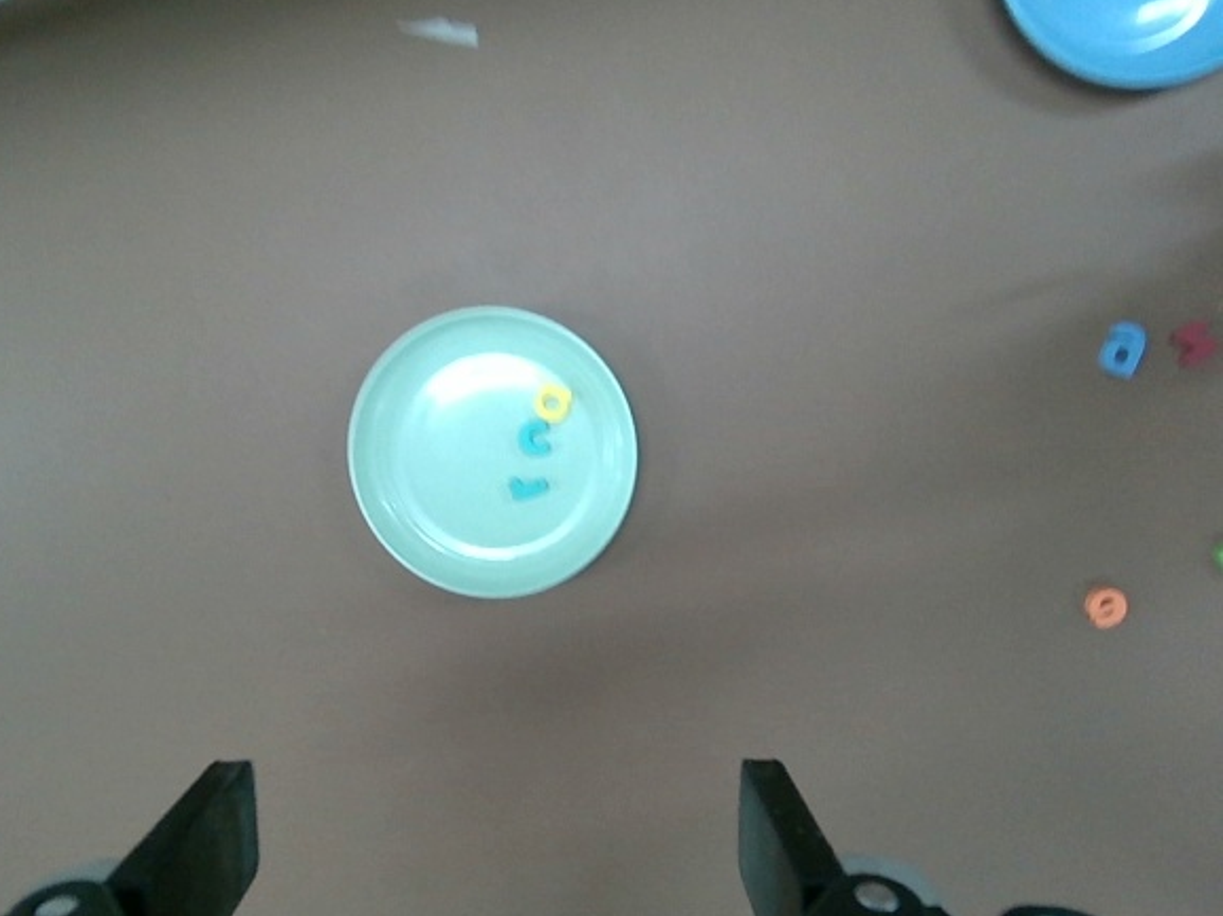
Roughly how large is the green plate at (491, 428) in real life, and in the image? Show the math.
Physical size ≈ 20.0 cm
Edge pixels: (493, 307), (493, 597)
Size in pixels = 597 - 307 = 290 px
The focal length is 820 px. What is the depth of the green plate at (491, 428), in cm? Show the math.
Distance = focal length * physical size / size in pixels = 820 * 20.0 / 290 = 56.6 cm
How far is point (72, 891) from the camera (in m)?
0.107
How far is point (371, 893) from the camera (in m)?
0.625
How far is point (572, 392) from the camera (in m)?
0.570
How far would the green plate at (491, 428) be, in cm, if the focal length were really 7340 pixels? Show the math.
Distance = focal length * physical size / size in pixels = 7340 * 20.0 / 290 = 506.2 cm
